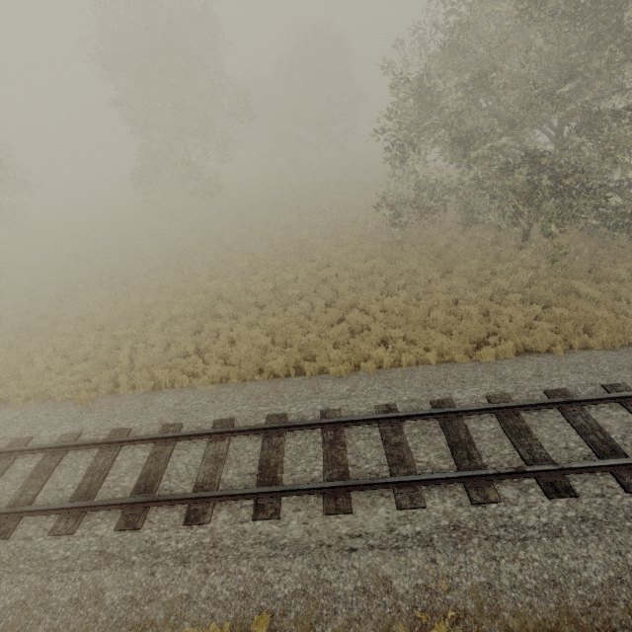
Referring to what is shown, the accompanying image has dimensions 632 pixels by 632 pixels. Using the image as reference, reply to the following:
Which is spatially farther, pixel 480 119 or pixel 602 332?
pixel 480 119

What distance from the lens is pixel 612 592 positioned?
485cm

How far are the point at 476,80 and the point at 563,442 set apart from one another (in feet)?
41.1

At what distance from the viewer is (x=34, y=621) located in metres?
5.36

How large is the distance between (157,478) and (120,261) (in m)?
17.7

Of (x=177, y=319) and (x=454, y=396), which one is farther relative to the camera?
(x=177, y=319)

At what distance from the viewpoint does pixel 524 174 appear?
12.0 metres

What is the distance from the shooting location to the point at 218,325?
12.5 m

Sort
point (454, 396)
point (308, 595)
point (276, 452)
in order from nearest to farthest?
point (308, 595) < point (276, 452) < point (454, 396)

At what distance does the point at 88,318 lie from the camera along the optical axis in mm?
13867

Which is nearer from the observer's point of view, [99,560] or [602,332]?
[99,560]

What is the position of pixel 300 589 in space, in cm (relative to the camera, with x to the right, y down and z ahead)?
(-26, 458, 530)

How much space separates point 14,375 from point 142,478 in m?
8.81

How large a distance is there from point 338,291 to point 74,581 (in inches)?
453

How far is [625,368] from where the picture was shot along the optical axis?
834 cm

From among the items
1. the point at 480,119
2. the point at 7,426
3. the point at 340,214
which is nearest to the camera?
the point at 7,426

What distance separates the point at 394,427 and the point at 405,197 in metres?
12.9

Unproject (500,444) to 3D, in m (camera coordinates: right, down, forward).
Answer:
(3.99, 2.79, 6.84)

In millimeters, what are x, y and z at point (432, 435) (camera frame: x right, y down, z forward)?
(2643, 2733, 7199)

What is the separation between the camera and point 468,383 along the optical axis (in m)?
8.54

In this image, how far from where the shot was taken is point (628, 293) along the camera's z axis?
37.2 feet

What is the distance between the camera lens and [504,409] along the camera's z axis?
7465 millimetres
